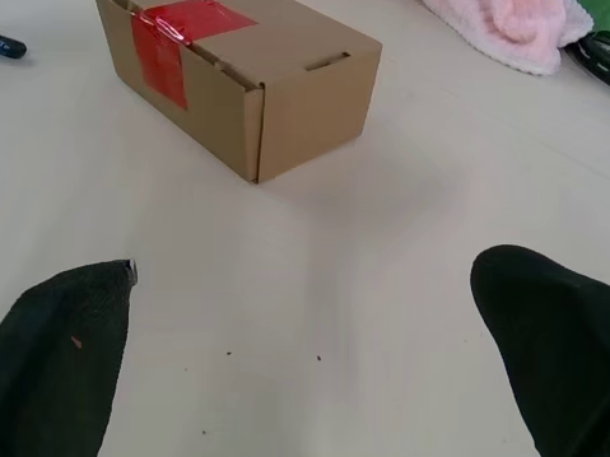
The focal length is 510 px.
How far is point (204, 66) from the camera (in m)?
0.248
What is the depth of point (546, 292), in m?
0.078
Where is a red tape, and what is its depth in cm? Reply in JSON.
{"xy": [170, 27], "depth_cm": 26.2}
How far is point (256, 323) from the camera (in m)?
0.201
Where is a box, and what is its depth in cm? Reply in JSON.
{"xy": [260, 77], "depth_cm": 23.5}
